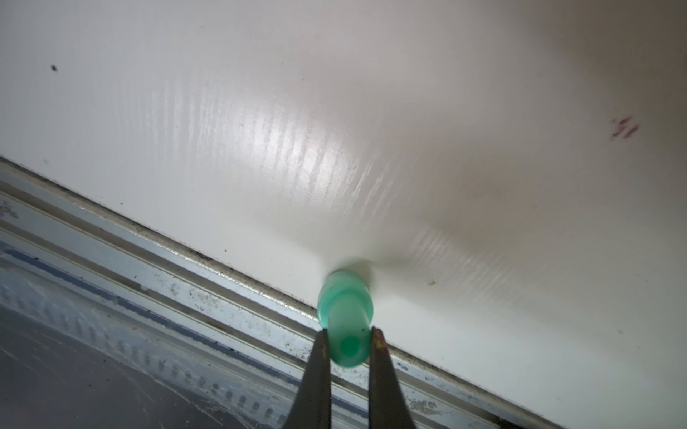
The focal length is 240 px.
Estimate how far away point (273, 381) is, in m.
0.17
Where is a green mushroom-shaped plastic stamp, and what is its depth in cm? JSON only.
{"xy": [344, 301], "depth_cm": 11.3}
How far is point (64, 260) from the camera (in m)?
0.15
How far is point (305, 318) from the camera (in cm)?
14.0
